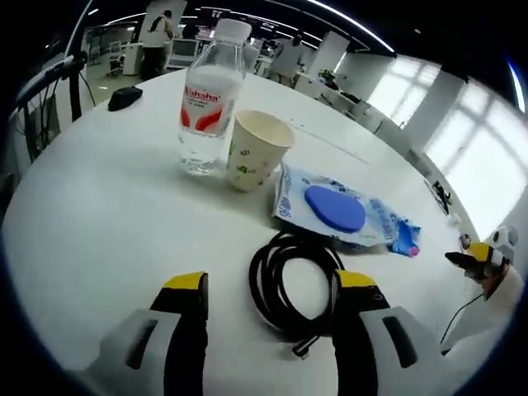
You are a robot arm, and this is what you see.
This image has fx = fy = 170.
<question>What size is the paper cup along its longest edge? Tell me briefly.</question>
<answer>Around 0.094 metres, longest side.</answer>
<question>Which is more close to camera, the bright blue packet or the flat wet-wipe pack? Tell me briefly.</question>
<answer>The flat wet-wipe pack is closer to the camera.</answer>
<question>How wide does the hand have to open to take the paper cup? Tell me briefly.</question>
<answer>Approximately 0.056 metres.</answer>
